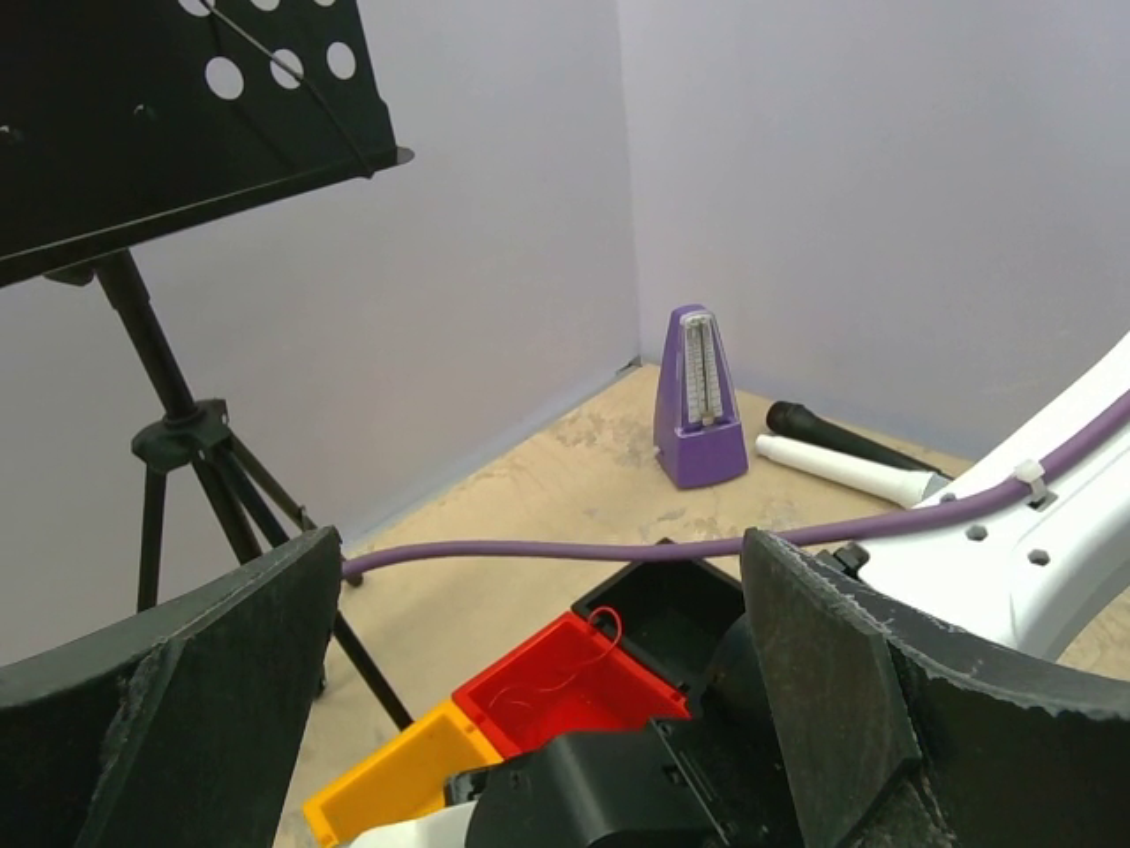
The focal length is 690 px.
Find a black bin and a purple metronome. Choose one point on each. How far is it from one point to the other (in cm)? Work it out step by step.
Black bin: at (677, 608), depth ~ 65.7 cm
Purple metronome: at (700, 446), depth ~ 79.9 cm
Gap in the image plane ~ 15.9 cm
Depth gap = 79.9 - 65.7 = 14.2 cm
Distance = sqrt(gap in the image plane**2 + depth gap**2) = sqrt(15.9**2 + 14.2**2) = 21.3 cm
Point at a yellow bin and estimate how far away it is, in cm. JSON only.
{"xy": [391, 787], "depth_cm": 49.1}
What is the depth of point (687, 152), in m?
0.927
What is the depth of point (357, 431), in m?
0.801
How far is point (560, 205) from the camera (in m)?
0.929
